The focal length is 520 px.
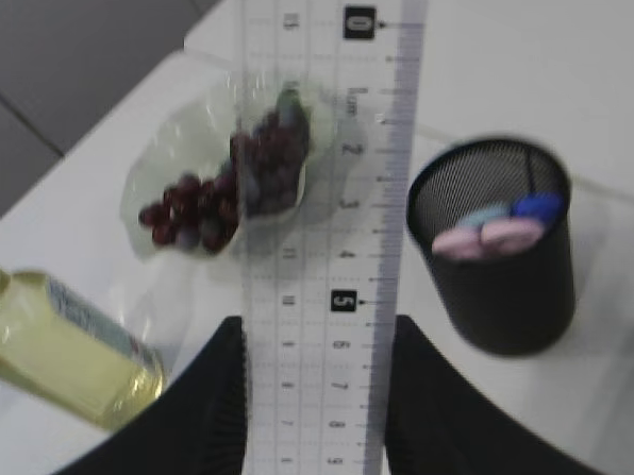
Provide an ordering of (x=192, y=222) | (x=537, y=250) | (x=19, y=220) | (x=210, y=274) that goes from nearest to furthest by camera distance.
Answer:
1. (x=537, y=250)
2. (x=192, y=222)
3. (x=210, y=274)
4. (x=19, y=220)

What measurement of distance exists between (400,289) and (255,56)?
0.31 metres

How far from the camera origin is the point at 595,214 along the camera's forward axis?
354mm

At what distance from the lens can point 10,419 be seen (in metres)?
0.48

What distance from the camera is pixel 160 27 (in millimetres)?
1097

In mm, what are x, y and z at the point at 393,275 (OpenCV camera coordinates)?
(16, 8, 108)

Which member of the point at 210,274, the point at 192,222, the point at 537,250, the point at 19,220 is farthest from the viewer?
the point at 19,220

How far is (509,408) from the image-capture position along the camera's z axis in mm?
313

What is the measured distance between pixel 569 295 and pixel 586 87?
0.660 ft

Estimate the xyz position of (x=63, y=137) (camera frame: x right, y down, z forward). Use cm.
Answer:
(-51.7, -20.4, 106.9)

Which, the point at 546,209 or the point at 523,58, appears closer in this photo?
the point at 546,209

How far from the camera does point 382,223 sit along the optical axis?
10.5cm

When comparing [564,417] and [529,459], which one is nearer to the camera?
[529,459]

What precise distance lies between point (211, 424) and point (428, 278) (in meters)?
0.32

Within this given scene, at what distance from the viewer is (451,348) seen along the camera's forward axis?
347mm

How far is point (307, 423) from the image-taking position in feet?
0.40

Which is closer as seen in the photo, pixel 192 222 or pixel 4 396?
pixel 192 222

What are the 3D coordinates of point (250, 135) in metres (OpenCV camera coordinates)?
(-0.013, -0.020, 0.101)

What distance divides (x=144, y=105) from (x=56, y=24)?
42.2cm

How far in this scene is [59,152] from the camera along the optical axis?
3.513ft

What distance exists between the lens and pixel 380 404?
119 millimetres

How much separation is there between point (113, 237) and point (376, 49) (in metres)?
0.53

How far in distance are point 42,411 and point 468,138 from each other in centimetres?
43.8
